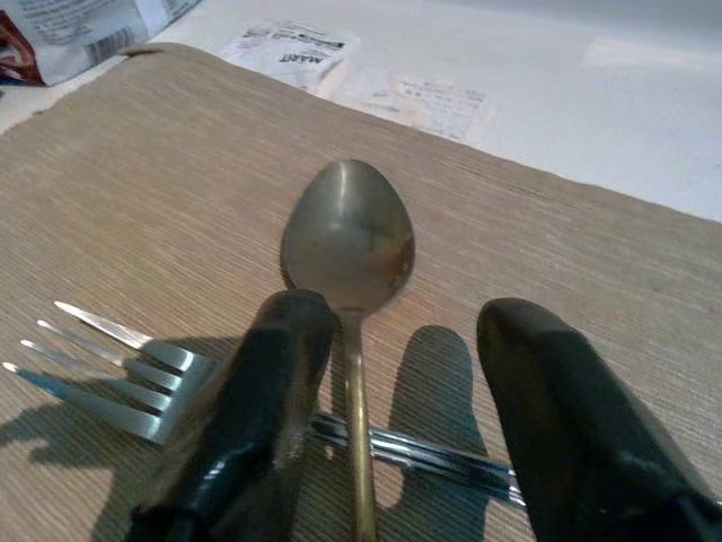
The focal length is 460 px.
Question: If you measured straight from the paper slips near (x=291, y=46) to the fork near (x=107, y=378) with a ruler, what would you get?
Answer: 19.0 centimeters

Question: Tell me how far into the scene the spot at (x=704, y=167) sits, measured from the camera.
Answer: 17.0 centimeters

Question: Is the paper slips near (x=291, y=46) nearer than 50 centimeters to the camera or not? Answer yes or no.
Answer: Yes

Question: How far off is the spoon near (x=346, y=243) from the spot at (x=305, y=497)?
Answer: 7.8 centimeters

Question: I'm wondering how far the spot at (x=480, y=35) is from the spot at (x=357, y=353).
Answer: 18.8 centimeters

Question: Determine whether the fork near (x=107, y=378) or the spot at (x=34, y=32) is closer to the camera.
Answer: The fork near (x=107, y=378)

